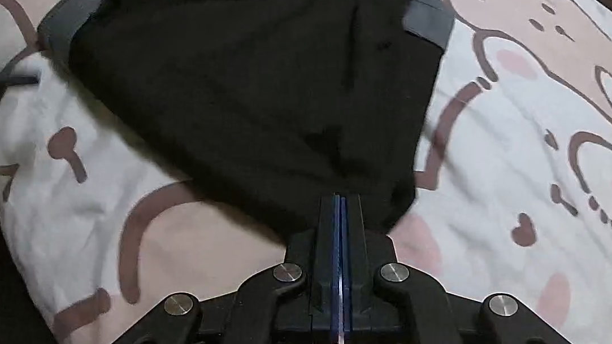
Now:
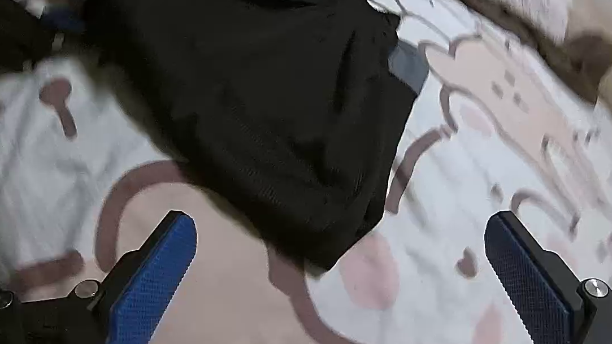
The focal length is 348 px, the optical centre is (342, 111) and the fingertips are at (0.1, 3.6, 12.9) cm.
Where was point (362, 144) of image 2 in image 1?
[380, 121]
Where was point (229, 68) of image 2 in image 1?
[221, 72]
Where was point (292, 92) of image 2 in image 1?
[296, 80]
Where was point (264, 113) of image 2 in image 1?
[269, 110]
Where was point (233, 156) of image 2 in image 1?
[235, 165]
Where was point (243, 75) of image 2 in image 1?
[238, 76]
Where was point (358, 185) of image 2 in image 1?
[381, 167]
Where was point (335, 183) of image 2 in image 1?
[355, 171]
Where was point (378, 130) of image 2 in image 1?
[398, 101]
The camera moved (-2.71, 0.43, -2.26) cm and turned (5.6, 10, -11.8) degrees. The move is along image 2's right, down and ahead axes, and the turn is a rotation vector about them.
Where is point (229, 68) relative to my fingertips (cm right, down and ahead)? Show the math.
Match in image 1: (221, 72)
Lens distortion: small
Without the rotation = (221, 72) rotated by (-5.6, -10, 11.8) degrees = (158, 72)
Parallax in x = 158 - 229 = -71 px
Pixels from centre = 158 - 342 = -184 px
Depth = (focal length * move right - pixels from centre * move ahead) / parallax = (348 * (-2.71) - (-184) * (-2.26)) / (-71) = (-943.08 - 415.84) / (-71) = -1358.92 / (-71) = 19.1 cm
Right of the camera ~ -6.5 cm
Down from the camera ~ -2.5 cm
Offset = (right, down, depth) - fingertips = (-6.5, -2.5, 19.1) - (0.1, 3.6, 12.9) = (-6.6, -6.1, 6.2) cm
Is that point where the fingertips would close? no
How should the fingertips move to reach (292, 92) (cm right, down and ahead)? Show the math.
Match in image 1: (296, 80)
Lens distortion: small
Without the rotation = (296, 80) rotated by (-5.6, -10, 11.8) degrees = (237, 98)
Parallax in x = 237 - 292 = -55 px
Pixels from centre = 237 - 342 = -105 px
Depth = (focal length * move right - pixels from centre * move ahead) / parallax = (348 * (-2.71) - (-105) * (-2.26)) / (-55) = (-943.08 - 237.3) / (-55) = -1180.38 / (-55) = 21.5 cm
Right of the camera = (x - centre x) * depth / focal length = (292 - 342) * 21.5 / 348 = -3.1 cm
Down from the camera = (y - centre y) * depth / focal length = (92 - 111) * 21.5 / 348 = -1.2 cm
Offset = (right, down, depth) - fingertips = (-3.1, -1.2, 21.5) - (0.1, 3.6, 12.9) = (-3.2, -4.8, 8.6) cm
Is that point where the fingertips would close? no
